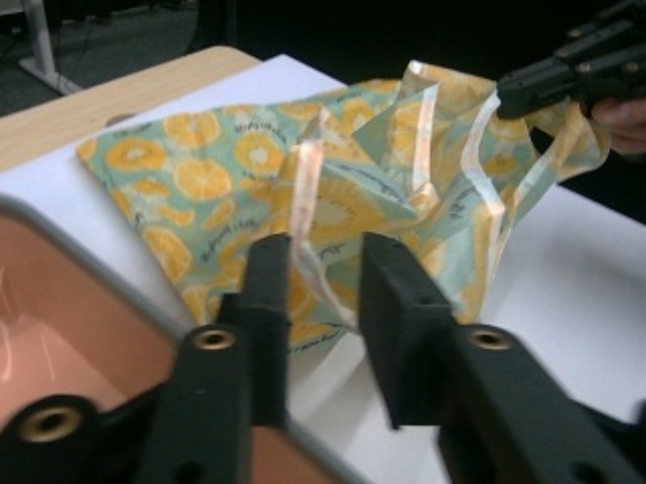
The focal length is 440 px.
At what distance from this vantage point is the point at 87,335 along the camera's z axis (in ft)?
0.687

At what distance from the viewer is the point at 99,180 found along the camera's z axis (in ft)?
1.055

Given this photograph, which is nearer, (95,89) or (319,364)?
(319,364)

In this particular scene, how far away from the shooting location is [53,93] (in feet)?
5.007

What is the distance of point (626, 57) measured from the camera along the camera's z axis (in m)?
0.257

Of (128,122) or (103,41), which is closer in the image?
(128,122)

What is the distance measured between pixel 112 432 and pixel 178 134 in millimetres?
352

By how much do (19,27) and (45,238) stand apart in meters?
2.092

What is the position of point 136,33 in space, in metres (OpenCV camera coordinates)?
(-0.879, -0.984, 1.970)

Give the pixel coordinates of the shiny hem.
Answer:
[307,190]

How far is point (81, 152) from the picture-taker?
337 mm

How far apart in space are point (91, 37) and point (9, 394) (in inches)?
83.01

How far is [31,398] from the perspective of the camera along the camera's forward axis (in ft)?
0.678

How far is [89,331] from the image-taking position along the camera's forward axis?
0.207 meters

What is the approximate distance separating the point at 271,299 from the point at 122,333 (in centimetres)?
13.7

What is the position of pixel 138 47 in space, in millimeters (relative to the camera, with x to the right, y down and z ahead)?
(-830, -876, 1882)

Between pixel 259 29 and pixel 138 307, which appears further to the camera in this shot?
pixel 259 29

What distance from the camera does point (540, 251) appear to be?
40.7 centimetres
